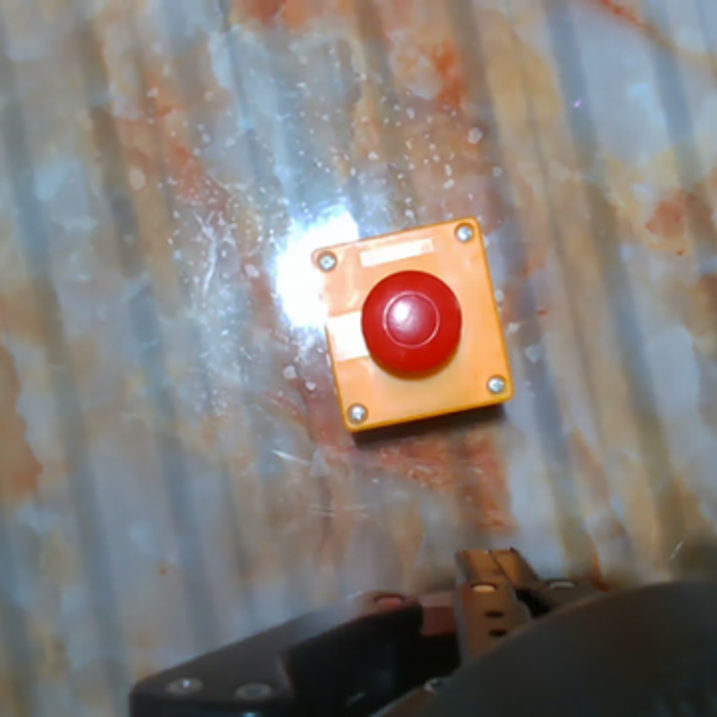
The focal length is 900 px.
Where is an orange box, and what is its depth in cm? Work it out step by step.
Location: (387, 399)
Endpoints: (392, 233), (430, 414)
Size in pixels = √((430 - 392)² + (414 - 233)²) = 185 px
Actual size ≈ 7.7 cm
Distance = focal length · actual size / size in pixels = 900 · 7.7 / 185 = 37.5 cm
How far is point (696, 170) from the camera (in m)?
0.434
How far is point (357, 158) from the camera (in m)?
0.440
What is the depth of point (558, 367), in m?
0.433
